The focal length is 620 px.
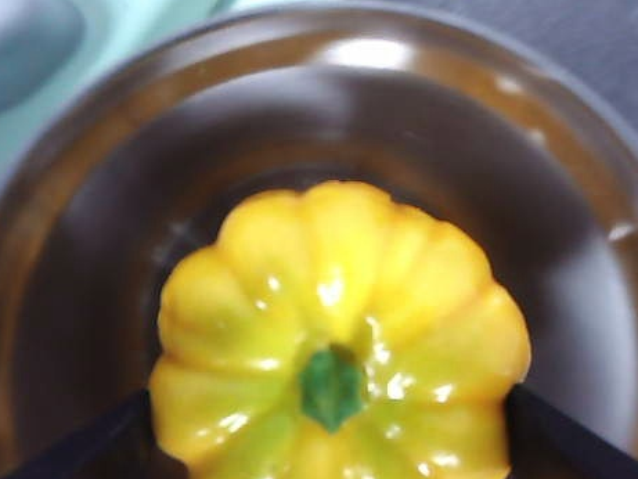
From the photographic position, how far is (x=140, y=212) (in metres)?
0.15

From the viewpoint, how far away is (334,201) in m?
0.12

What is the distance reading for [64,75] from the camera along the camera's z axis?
0.549 feet

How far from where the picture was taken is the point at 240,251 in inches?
4.43

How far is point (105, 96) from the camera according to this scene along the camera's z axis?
11.6cm

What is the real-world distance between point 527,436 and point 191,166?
9.0 centimetres

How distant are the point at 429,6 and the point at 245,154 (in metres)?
0.15

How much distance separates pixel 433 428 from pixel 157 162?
7.9 cm

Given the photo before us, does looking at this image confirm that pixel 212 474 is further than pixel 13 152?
No

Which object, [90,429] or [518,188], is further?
[518,188]

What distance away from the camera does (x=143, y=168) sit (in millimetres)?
136

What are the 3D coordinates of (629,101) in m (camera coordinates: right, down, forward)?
(0.134, -0.059, 0.270)

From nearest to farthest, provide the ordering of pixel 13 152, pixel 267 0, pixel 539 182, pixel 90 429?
1. pixel 90 429
2. pixel 539 182
3. pixel 13 152
4. pixel 267 0

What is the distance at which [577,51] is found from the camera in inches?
10.58

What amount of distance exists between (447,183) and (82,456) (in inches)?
3.71

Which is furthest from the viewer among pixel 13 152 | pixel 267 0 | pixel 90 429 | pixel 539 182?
pixel 267 0

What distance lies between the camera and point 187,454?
0.11 m

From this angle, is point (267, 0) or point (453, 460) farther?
point (267, 0)

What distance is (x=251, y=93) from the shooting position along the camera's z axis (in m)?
0.13

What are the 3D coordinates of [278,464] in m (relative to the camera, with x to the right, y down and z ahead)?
(-0.007, 0.038, 0.104)

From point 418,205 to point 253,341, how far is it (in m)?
0.06

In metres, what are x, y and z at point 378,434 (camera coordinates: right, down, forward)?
(0.010, 0.034, 0.107)
